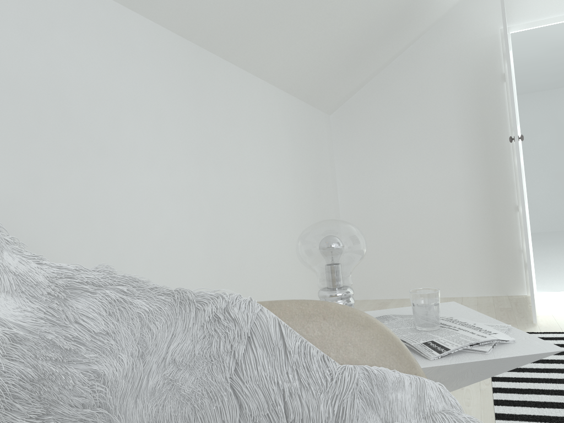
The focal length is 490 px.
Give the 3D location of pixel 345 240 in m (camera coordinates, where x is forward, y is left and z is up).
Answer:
(1.18, -0.15, -0.07)

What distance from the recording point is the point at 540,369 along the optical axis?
7.23ft

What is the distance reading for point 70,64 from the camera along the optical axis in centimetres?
149

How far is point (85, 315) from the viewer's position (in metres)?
0.68

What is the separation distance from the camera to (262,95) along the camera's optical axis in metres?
2.90

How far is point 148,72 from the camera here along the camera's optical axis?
1860 mm

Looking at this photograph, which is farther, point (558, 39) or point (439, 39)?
point (558, 39)

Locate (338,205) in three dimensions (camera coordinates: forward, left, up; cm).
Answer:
(426, -49, 6)

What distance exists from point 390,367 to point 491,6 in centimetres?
379

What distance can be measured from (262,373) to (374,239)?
11.6 feet

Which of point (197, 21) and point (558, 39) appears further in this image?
point (558, 39)

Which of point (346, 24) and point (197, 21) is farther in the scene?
point (346, 24)

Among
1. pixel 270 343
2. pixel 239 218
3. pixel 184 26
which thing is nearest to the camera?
pixel 270 343

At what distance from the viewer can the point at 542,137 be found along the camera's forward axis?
8.65 m

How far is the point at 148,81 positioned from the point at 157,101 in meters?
0.08

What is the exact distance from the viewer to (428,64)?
3.96 m

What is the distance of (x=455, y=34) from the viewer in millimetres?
3878

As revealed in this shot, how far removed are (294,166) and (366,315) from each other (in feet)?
8.24

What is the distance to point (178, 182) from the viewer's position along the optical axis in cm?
198

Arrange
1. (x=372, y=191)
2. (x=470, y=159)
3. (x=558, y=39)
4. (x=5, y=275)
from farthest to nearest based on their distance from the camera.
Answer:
(x=558, y=39)
(x=372, y=191)
(x=470, y=159)
(x=5, y=275)

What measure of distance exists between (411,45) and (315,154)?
1.24 metres

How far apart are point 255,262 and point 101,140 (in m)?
1.20

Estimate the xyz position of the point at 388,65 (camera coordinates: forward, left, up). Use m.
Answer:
(4.08, -0.89, 1.22)
